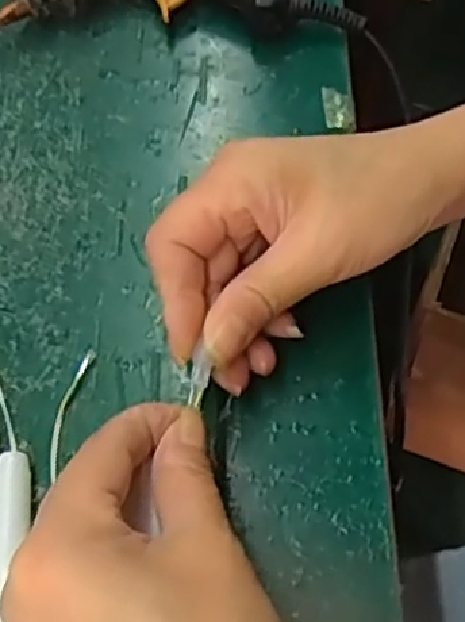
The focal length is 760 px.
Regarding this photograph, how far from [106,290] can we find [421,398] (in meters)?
0.66

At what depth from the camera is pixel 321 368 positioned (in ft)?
0.94

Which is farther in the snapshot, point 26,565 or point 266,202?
point 266,202

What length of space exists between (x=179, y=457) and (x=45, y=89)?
0.21 m

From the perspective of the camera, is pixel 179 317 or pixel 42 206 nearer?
pixel 179 317

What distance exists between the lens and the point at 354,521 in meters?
0.26

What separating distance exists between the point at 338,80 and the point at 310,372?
0.491ft

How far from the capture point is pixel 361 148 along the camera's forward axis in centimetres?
25.9

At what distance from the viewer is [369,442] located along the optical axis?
0.899 feet

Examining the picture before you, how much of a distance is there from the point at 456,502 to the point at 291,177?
2.918ft

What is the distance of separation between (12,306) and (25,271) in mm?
16

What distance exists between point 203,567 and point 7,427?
4.65 inches

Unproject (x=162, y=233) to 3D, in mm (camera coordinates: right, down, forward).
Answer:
(-23, -26, 254)

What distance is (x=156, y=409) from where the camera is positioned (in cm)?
24.3

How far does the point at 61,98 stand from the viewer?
14.16 inches

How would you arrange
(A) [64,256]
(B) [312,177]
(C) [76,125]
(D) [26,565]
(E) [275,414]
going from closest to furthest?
(D) [26,565] < (B) [312,177] < (E) [275,414] < (A) [64,256] < (C) [76,125]

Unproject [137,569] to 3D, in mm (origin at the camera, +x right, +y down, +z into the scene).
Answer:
(-23, 63, 190)

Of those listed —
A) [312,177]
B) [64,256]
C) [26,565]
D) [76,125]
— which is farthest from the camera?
[76,125]

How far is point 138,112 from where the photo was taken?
0.35 metres

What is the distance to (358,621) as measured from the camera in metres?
0.25

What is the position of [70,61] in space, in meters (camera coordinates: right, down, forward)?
(-0.077, -0.120, 0.369)

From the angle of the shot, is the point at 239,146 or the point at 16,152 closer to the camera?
the point at 239,146

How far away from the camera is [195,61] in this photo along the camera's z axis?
1.200 ft
